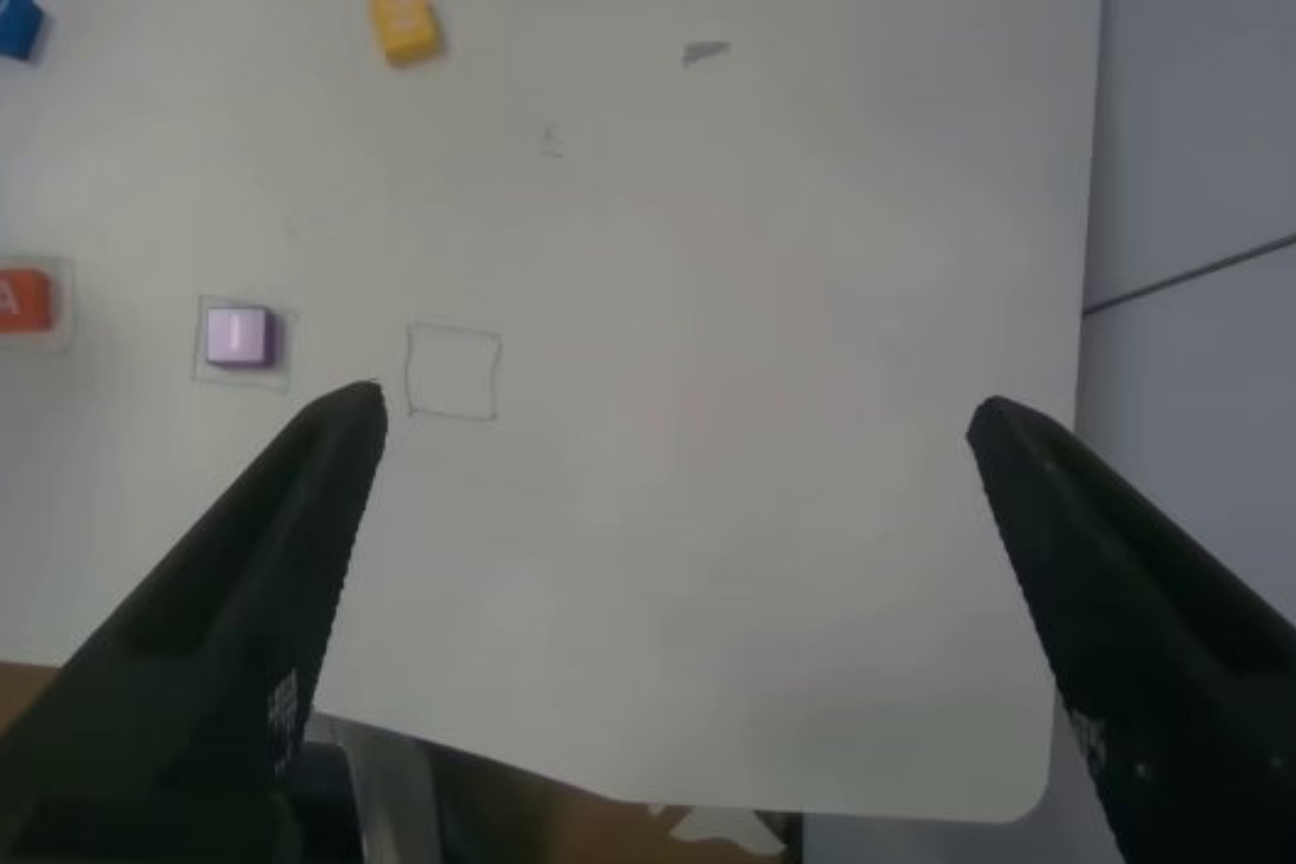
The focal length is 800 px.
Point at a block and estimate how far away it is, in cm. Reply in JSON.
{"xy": [13, 293], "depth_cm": 39.6}
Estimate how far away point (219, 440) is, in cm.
41.9
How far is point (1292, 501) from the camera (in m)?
0.356
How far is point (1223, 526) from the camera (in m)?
0.392
